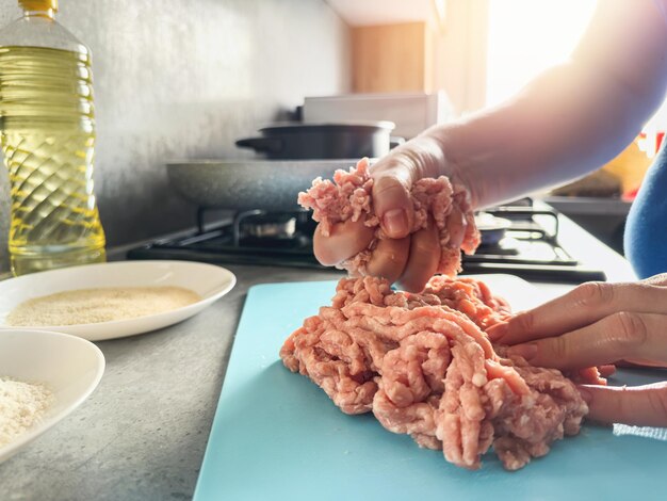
[request] What's the camera depth reading for the flour in bowl at pixel (100, 306)?
[reply] About 25.6 in.
[request] Camera distance of the pot lid at pixel (327, 126)?
[reply] About 37.0 in.
[request] farther from camera: the ground chicken meat at pixel (434, 371) or the gas stove at pixel (297, 243)?
[reply] The gas stove.
[request] Camera-to-point at (13, 421) range?
[reply] About 18.2 in.
[request] From the camera, how far is the point at (574, 152)?
[reply] About 29.9 in.
[request] i need the depth for the point at (594, 100)
[reply] About 29.1 in.
[request] Please give distance of the gas stove at pixel (297, 243) from the point at (13, 421).
[reply] About 20.9 in.
[request] How far into the scene is the point at (202, 418), counting from the camera?
[reply] About 20.2 in.
